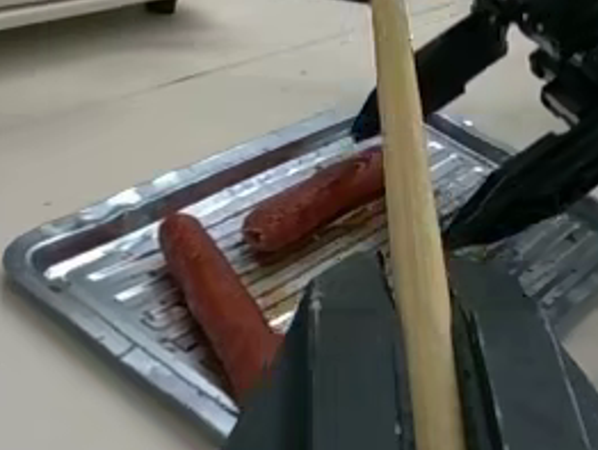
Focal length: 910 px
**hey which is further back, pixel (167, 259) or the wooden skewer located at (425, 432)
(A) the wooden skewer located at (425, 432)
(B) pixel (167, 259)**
B

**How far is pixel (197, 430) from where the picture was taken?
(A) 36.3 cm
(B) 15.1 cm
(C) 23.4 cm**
C

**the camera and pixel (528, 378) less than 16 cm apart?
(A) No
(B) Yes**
B

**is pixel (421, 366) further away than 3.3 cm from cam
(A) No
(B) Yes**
B

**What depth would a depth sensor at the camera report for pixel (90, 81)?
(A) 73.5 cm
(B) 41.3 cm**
B

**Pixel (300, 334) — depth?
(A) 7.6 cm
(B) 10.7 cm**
A

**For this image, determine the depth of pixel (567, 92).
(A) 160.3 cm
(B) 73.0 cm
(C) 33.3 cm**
C

